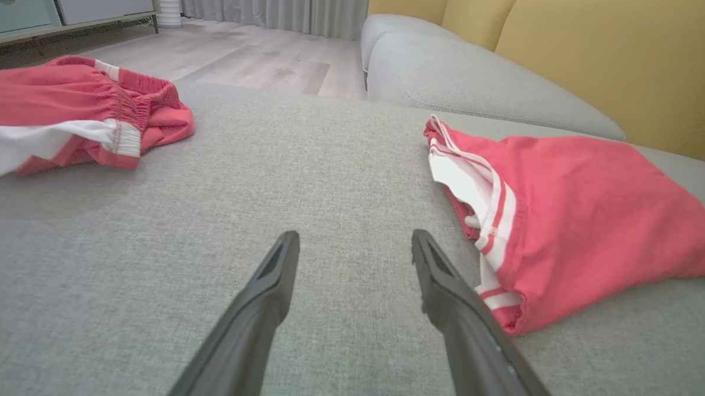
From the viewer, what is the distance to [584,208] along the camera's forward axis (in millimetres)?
188

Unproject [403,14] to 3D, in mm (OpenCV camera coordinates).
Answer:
(428, -1524, 2440)

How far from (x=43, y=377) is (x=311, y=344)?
0.381ft

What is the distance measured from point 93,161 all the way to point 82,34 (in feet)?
8.920

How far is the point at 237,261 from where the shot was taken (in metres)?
0.162

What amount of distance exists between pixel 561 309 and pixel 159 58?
2.315m

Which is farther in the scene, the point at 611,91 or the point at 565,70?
the point at 565,70

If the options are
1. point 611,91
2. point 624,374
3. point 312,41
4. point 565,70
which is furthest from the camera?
point 312,41

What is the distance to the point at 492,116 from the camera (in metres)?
0.627

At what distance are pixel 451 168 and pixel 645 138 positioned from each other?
0.748m

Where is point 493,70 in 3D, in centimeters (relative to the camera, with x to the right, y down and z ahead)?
(39.3, -35.6, 80.9)

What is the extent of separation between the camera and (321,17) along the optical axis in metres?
3.200

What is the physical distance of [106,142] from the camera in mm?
183

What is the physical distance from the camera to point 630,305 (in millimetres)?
167

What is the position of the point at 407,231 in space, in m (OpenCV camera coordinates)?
(0.038, 0.023, 0.194)

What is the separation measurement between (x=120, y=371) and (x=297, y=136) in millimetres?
222

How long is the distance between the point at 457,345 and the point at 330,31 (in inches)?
146.45

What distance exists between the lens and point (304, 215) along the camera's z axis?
19.5 centimetres

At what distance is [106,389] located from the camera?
4.37 inches

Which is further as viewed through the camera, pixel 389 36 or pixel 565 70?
pixel 389 36

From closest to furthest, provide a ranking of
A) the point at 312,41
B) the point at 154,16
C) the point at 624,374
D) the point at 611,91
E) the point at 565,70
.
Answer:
the point at 624,374
the point at 611,91
the point at 565,70
the point at 154,16
the point at 312,41

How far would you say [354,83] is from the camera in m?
1.893
